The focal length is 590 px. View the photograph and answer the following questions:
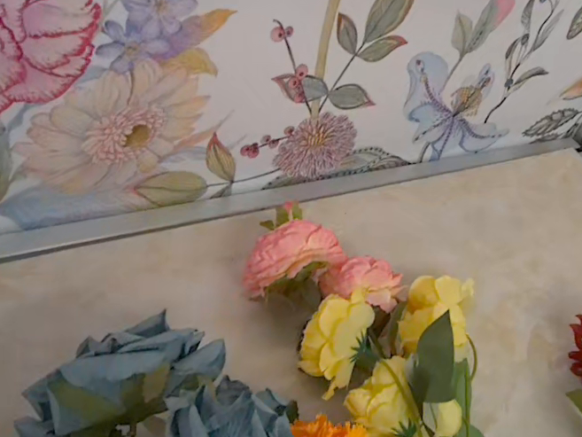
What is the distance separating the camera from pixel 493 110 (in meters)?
0.688

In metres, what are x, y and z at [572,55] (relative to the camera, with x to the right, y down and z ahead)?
(0.351, -0.190, 0.689)

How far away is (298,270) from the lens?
0.437 meters

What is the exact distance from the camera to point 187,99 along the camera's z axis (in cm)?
48.4

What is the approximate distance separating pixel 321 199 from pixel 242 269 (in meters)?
0.115

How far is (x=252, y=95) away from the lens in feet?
1.669

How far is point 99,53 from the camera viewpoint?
42.6 cm

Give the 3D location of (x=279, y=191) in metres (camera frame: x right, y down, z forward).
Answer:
(-0.008, -0.026, 0.596)

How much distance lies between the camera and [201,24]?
0.442 m

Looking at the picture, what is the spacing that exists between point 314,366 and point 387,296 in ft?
0.302

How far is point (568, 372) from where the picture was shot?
0.509m

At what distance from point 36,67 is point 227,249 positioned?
0.192 meters

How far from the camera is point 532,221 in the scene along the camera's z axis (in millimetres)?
641

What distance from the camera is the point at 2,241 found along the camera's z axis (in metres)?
0.491

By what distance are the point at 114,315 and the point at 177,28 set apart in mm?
197

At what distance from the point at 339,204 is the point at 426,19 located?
0.185 m

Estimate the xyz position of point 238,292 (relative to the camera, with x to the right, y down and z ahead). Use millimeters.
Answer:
(-38, 54, 490)
